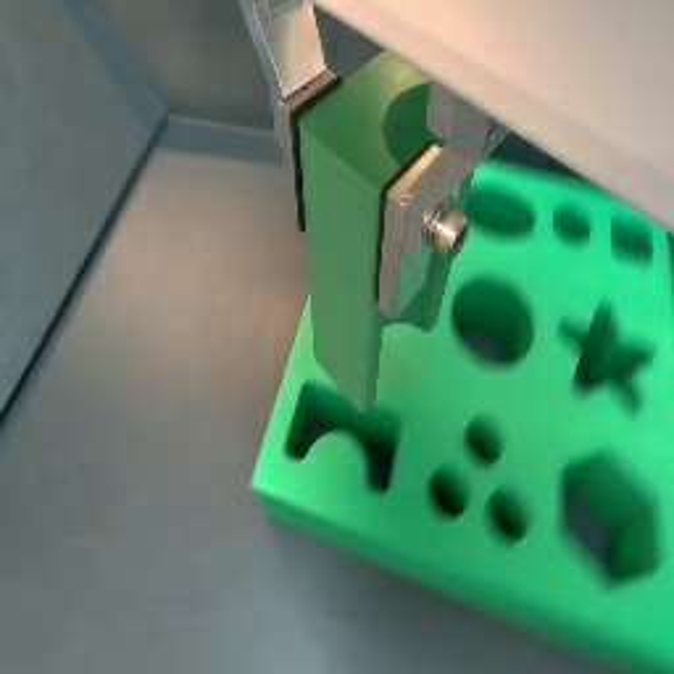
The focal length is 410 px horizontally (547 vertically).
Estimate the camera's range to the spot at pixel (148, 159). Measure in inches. 16.1
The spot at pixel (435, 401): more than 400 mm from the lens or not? No
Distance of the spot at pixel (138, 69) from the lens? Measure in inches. 16.3
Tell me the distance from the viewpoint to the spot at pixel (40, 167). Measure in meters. 0.344
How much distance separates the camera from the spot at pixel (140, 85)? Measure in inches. 16.4
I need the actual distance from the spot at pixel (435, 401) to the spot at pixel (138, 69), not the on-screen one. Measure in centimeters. 38.7
